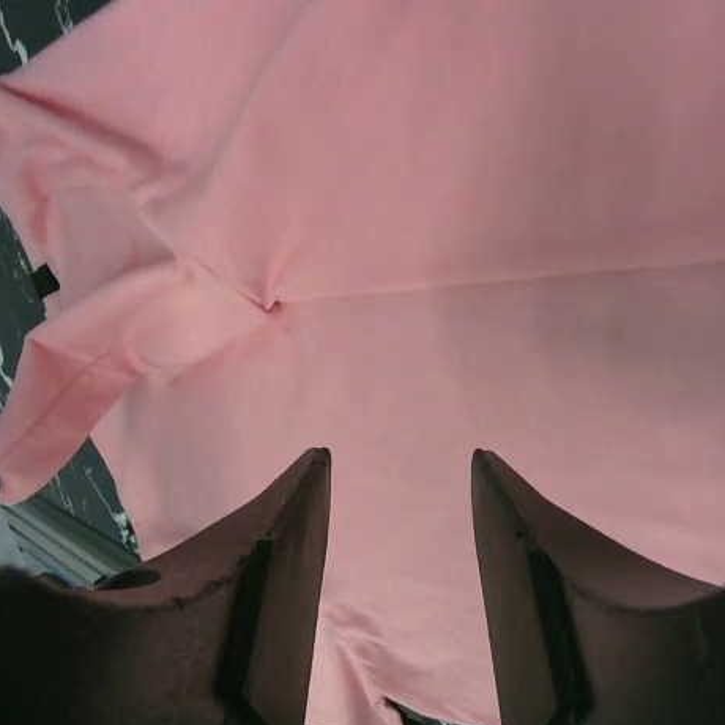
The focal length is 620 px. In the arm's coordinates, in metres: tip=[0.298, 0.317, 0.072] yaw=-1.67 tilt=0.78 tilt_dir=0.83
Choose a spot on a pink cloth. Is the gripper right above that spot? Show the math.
Pink cloth: pixel (580, 237)
Where the gripper would land: (517, 385)
Offset right in the image ≈ 0.016 m
Offset up in the image ≈ 0.048 m
Image right, in the arm's axes = (cos(yaw), sin(yaw)) = (cos(-1.67), sin(-1.67)) = (-0.099, -0.995)
Image up, in the arm's axes = (-sin(yaw), cos(yaw)) = (0.995, -0.099)
Move = offset right × image right + offset up × image up = 0.016 × (-0.099, -0.995) + 0.048 × (0.995, -0.099) = (0.046, -0.021) m
Goal = tip + move = (0.298, 0.317) + (0.046, -0.021) = (0.344, 0.296) m
Length of the move = √(0.046² + (-0.021)²) = 0.051 m
Lined up (within 0.02 m)? 0.051 ≥ 0.02, so no
